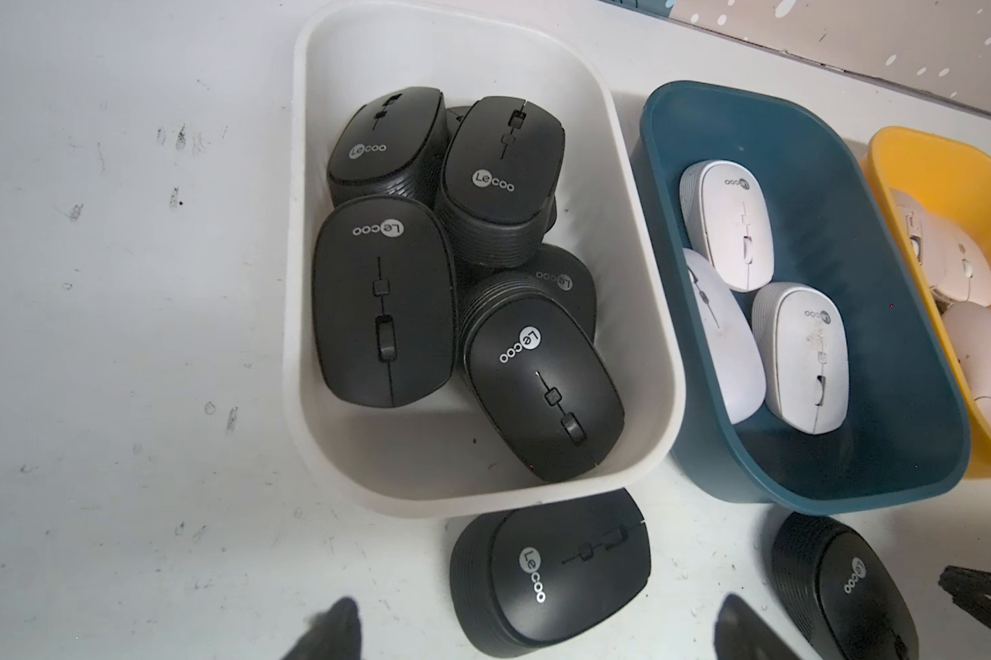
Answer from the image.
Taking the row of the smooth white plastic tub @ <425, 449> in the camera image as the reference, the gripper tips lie below it.
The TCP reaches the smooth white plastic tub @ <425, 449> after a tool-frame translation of 5 cm left, 5 cm down and 12 cm forward.
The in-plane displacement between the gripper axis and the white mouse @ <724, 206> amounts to 13 cm right and 4 cm up.
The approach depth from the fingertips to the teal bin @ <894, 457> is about 15 cm.
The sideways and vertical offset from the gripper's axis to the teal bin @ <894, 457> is 21 cm right and 8 cm down.
